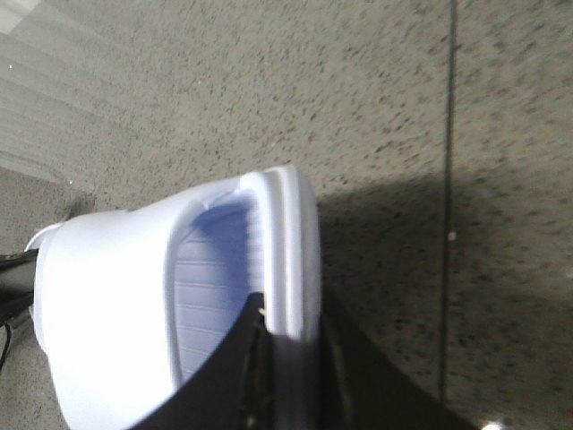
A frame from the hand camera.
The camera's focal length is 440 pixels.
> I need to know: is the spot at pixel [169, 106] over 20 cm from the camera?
yes
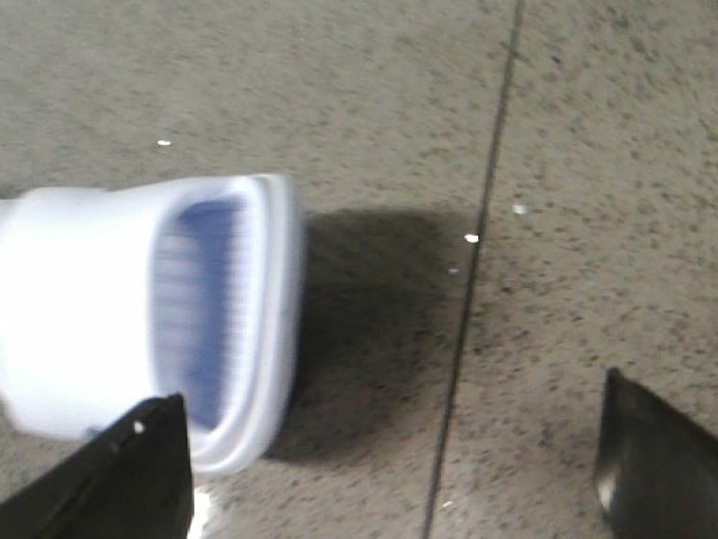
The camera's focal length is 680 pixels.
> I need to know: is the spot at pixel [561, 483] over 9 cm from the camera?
yes
